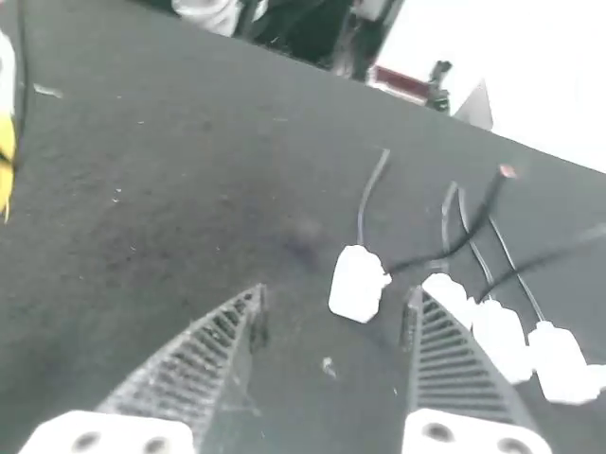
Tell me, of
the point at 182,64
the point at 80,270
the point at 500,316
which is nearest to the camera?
the point at 80,270

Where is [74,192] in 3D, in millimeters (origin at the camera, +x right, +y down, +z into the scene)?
(-154, -20, 298)

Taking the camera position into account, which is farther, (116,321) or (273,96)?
(273,96)

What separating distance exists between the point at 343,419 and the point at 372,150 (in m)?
0.231

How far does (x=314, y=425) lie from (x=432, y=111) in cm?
32.9

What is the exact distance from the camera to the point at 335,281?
0.998 ft

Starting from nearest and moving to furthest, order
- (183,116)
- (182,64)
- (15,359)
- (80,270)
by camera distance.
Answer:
(15,359) < (80,270) < (183,116) < (182,64)

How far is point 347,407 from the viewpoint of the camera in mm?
263

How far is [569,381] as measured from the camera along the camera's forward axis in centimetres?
30.8

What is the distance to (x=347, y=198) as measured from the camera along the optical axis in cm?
35.4

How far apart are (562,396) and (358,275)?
16.8cm

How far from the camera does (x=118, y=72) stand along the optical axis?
37.4 cm

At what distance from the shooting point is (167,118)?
356 mm

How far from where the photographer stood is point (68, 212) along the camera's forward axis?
28.9cm

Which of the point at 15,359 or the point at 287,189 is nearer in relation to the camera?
the point at 15,359

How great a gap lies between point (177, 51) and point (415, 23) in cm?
84.1

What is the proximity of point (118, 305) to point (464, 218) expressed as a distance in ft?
0.925

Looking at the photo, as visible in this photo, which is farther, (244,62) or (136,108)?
(244,62)

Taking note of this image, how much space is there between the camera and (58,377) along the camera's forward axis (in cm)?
23.5

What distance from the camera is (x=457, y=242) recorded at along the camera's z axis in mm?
358

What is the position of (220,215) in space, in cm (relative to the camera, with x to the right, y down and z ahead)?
(-5.7, -0.4, 31.5)

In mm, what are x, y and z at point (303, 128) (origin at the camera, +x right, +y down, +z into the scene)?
(5, -84, 388)

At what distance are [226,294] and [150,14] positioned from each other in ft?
1.019
